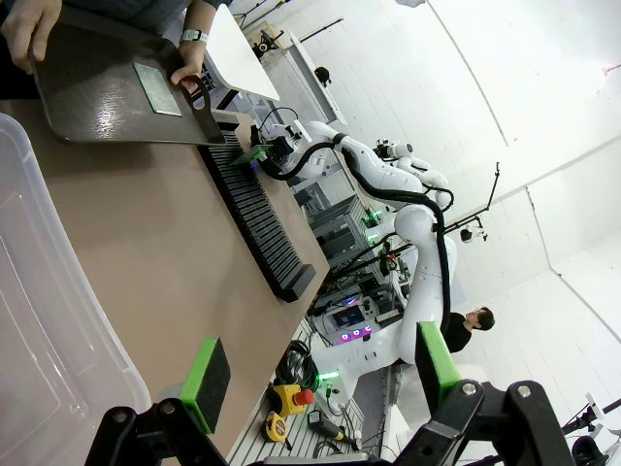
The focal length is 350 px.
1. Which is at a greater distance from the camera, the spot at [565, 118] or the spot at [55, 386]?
spot at [565, 118]
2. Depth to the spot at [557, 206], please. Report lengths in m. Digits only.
3.78
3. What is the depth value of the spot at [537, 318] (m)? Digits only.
3.31
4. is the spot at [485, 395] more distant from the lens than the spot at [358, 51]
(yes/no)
No.
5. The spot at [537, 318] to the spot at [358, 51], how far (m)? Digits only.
3.77
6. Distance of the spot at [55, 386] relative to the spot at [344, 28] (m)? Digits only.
4.50
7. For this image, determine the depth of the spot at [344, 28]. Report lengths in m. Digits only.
3.78
